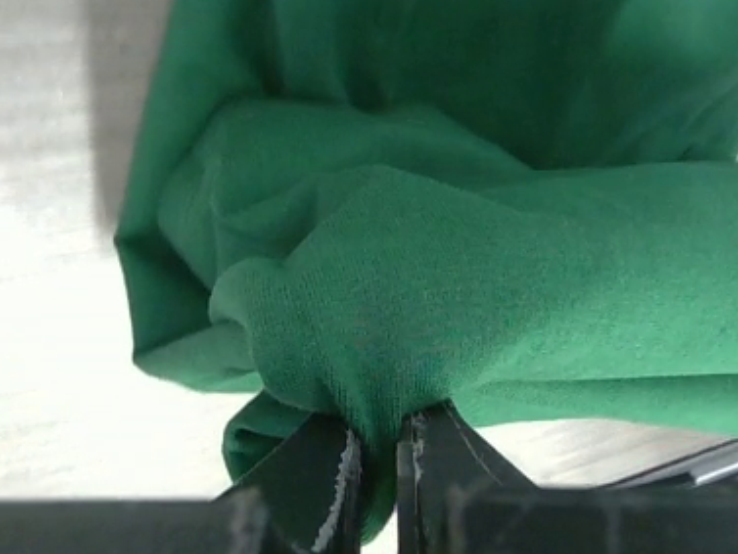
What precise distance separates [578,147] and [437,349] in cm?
16.1

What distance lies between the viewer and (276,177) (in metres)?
0.19

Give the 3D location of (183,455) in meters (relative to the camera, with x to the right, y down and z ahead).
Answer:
(-0.072, 0.070, 0.304)

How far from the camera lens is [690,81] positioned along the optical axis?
249mm

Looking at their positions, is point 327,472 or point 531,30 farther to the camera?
point 531,30

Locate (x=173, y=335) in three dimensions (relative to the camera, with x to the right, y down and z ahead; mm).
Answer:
(-59, 18, 236)

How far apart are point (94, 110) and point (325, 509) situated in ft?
0.53

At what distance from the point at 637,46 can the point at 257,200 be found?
0.13 meters

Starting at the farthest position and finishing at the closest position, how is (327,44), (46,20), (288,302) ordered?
(327,44), (46,20), (288,302)

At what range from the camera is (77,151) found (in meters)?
0.21

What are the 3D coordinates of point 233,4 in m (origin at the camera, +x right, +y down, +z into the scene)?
(-0.034, -0.070, 0.197)

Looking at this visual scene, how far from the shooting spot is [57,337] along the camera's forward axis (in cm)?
24.6

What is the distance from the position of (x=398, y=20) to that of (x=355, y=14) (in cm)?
1.5

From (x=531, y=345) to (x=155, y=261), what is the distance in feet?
0.43

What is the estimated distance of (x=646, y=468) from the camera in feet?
1.62

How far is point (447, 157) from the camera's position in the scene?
0.668ft

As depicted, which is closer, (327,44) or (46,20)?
(46,20)

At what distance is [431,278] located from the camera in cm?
12.9

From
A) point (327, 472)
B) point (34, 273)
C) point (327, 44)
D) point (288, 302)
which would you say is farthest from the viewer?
point (34, 273)

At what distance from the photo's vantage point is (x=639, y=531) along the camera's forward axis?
3.3cm

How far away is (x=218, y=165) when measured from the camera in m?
0.19
